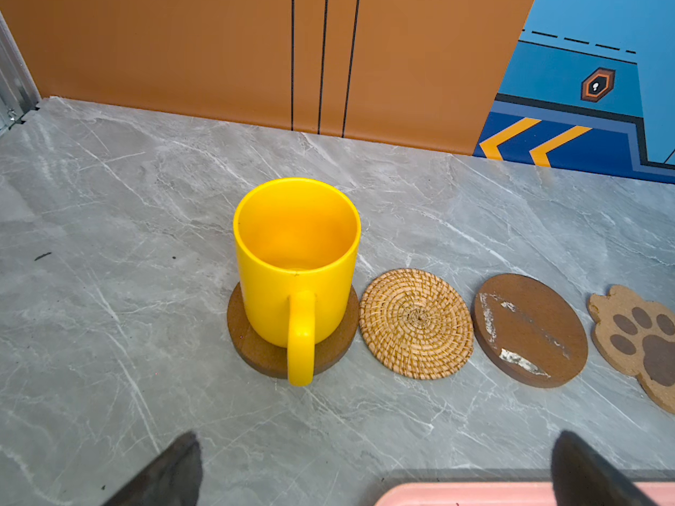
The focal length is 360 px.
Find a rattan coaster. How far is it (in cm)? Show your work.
Position in the image: (414, 315)
Edges: (359, 323), (472, 323)
Size in the image = 472 - 359 = 113 px
Real size ≈ 10.4 cm
Depth = focal length · real size / size in the image = 360 · 10.4 / 113 = 33.1 cm
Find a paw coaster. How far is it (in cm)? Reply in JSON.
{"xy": [639, 335], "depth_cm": 36.1}
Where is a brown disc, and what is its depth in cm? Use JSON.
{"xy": [532, 338], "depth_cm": 33.0}
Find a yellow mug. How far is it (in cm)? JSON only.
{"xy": [295, 219], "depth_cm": 27.6}
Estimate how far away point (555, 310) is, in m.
0.357
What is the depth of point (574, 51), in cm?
46.5
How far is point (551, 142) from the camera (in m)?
0.558
